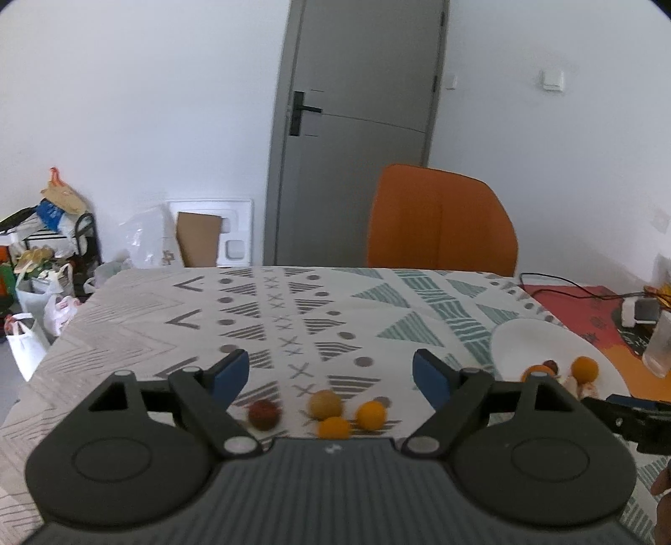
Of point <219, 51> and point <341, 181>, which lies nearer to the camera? point <219, 51>
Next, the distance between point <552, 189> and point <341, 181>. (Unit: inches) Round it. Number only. 42
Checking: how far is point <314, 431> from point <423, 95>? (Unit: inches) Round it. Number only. 71
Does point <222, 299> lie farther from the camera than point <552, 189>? No
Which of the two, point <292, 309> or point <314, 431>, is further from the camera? point <292, 309>
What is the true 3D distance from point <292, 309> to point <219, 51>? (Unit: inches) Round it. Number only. 59
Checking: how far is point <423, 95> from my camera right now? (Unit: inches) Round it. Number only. 59
